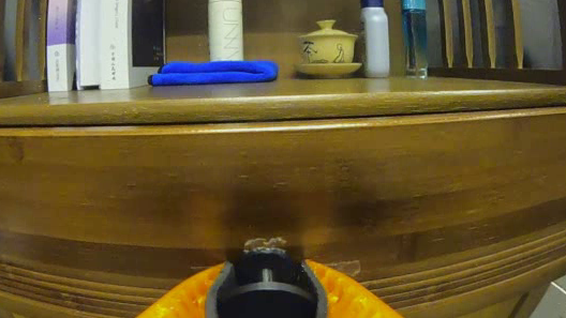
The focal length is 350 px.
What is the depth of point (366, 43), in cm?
43.3
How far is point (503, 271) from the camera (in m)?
0.16
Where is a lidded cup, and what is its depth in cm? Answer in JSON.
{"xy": [328, 43], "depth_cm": 41.9}
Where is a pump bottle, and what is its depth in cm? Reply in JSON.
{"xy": [225, 10], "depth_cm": 42.0}
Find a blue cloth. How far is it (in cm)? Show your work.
Location: (213, 73)
Edge pixels: (151, 75), (277, 71)
Span in the image = √((277 − 151)² + (75 − 71)²) = 126 px
Actual span ≈ 14.5 cm
Distance = focal length × actual span / span in the image = 350 × 14.5 / 126 = 40.3 cm
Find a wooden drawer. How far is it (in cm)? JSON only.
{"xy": [256, 181], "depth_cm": 15.0}
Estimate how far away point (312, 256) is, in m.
0.15
